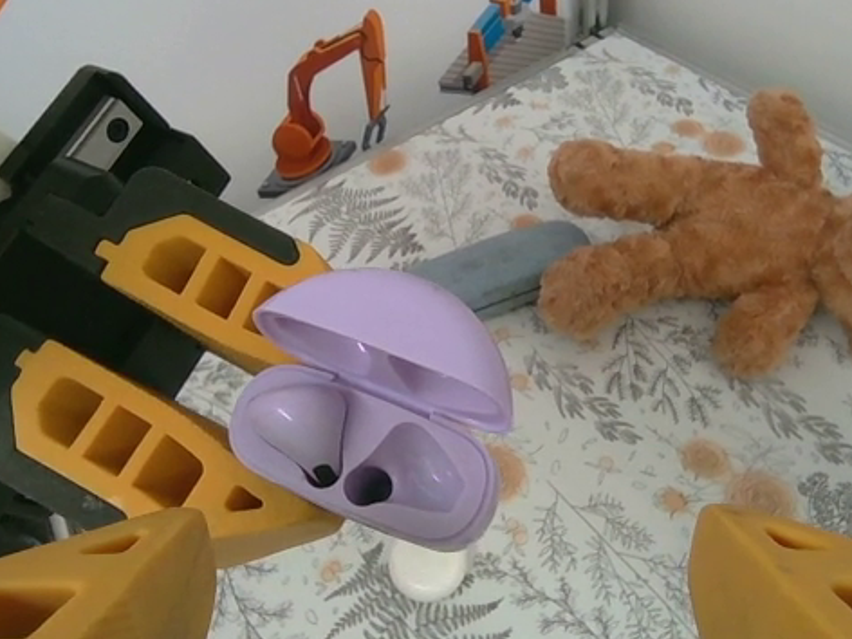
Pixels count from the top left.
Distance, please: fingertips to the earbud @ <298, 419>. 3.8 centimetres.
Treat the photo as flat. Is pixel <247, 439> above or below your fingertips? Above.
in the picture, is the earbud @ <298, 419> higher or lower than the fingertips Higher.
